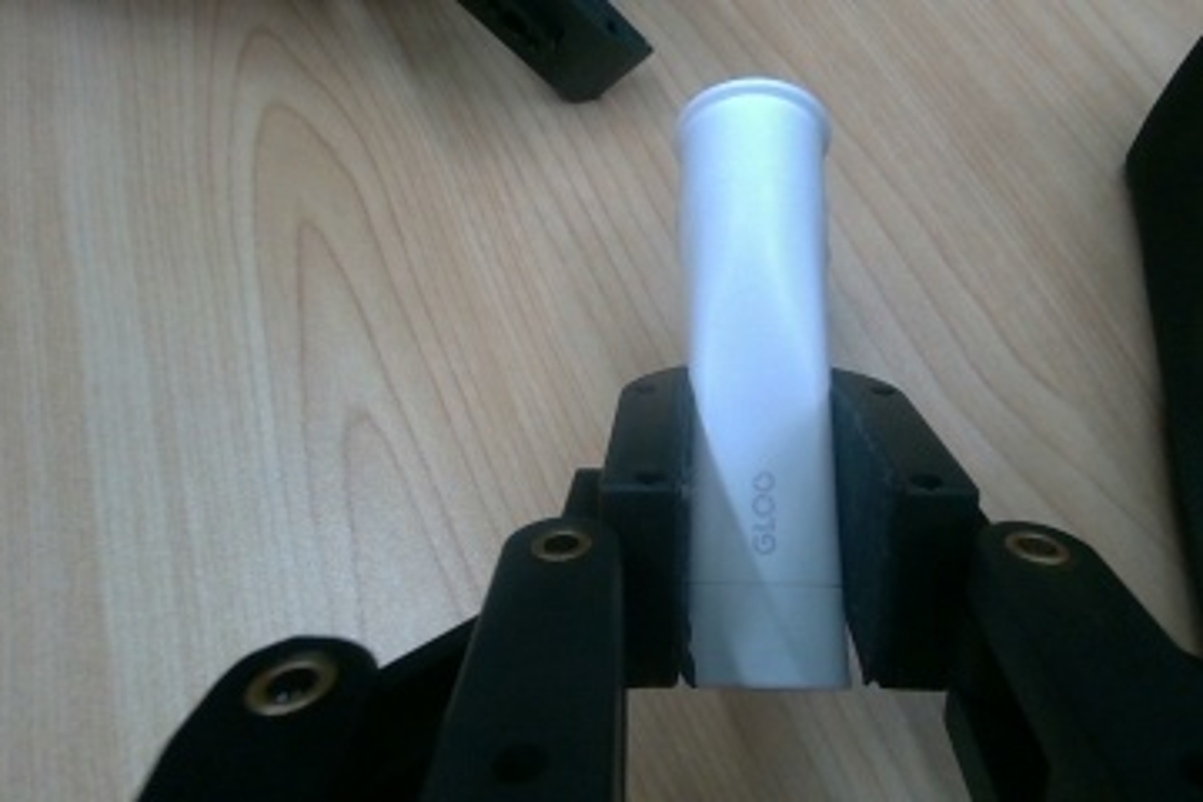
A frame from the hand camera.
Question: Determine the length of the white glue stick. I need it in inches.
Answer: 3.1 inches

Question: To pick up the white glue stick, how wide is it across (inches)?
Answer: 0.7 inches

